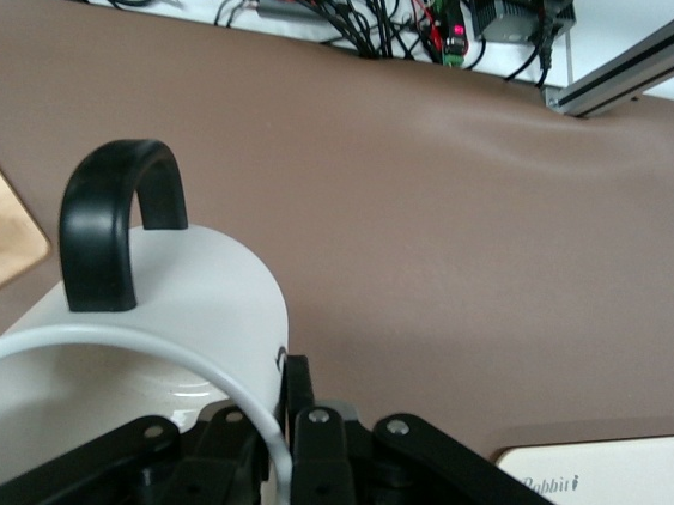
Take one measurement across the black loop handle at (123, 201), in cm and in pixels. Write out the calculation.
Real size: about 4.4 cm
Opposite edges: (123, 140), (123, 310)
Apparent size = 310 - 140 = 170 px
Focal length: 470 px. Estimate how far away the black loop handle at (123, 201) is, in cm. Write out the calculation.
Distance = focal length * real size / apparent size = 470 * 4.4 / 170 = 12.2 cm
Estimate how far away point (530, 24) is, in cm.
59.8
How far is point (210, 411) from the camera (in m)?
0.127
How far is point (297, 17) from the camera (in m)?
0.564
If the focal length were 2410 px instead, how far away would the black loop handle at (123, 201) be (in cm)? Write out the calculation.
Distance = focal length * real size / apparent size = 2410 * 4.4 / 170 = 62.4 cm
